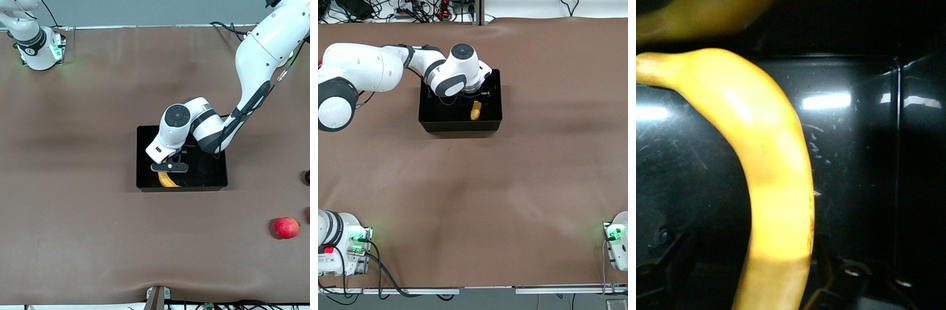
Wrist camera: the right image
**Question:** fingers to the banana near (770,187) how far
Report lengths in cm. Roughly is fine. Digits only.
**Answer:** 7

